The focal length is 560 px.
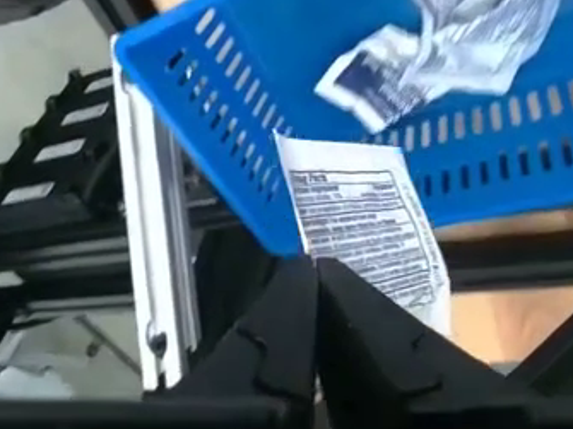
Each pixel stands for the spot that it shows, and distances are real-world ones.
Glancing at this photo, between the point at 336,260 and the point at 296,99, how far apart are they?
0.485 ft

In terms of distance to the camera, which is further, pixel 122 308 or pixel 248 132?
pixel 122 308

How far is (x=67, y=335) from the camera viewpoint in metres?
2.139

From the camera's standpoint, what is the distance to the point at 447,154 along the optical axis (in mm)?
216

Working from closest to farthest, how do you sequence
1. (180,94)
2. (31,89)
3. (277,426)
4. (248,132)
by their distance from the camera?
1. (277,426)
2. (180,94)
3. (248,132)
4. (31,89)

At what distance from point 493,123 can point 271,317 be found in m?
0.165

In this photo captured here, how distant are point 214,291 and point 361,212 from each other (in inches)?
5.29

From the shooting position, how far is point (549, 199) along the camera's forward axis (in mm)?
188

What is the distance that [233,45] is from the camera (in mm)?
212

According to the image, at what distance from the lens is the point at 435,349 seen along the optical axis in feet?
0.226

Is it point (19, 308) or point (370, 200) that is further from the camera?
point (19, 308)

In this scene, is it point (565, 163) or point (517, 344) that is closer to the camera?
point (565, 163)

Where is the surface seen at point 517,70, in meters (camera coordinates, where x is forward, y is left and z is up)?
(0.206, -0.085, 0.053)

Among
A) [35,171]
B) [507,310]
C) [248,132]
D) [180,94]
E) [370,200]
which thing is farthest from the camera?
[35,171]

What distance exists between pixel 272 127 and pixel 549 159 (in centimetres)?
10.5

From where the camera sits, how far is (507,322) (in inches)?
12.57

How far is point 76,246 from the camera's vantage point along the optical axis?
0.321 meters

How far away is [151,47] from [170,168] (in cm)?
5.8

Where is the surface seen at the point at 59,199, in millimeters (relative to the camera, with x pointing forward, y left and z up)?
(326, 134, 9)

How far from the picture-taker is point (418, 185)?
0.712 ft

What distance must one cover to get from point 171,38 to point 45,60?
1.026 metres

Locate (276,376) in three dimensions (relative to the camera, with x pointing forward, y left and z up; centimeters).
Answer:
(6.2, 0.1, -1.8)

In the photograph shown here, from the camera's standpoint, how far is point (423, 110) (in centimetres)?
22.4
